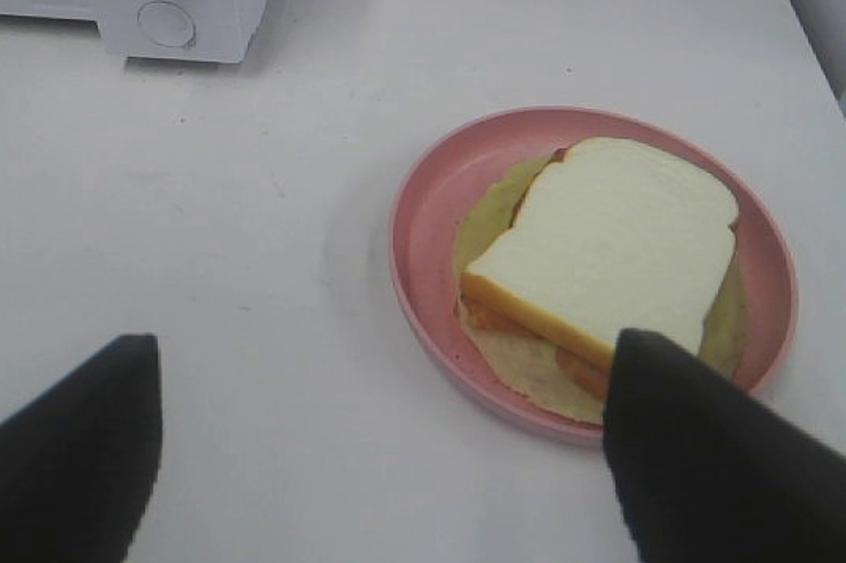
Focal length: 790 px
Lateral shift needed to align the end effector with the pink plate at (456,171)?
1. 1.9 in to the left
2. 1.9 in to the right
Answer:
2
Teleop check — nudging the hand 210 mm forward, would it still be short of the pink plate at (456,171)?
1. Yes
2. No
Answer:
1
